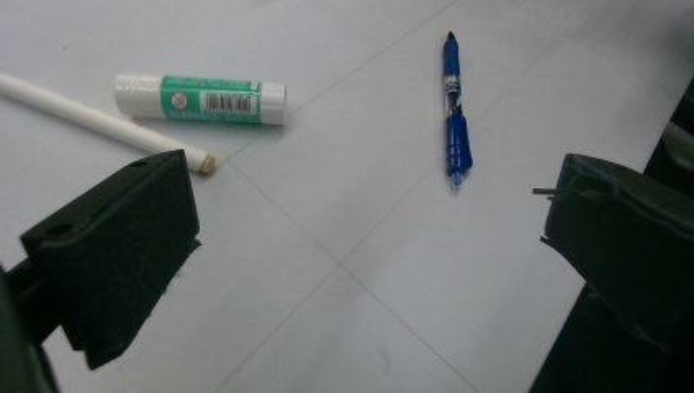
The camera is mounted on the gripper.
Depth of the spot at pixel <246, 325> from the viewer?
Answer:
16.9 centimeters
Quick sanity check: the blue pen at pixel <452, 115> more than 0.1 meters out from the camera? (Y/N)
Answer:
Y
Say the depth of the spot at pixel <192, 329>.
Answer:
16.5 centimeters
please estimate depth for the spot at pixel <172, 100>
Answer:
20.4 centimeters
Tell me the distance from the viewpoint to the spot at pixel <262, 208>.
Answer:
20.0 centimeters
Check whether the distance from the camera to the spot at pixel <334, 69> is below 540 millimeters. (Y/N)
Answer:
Y
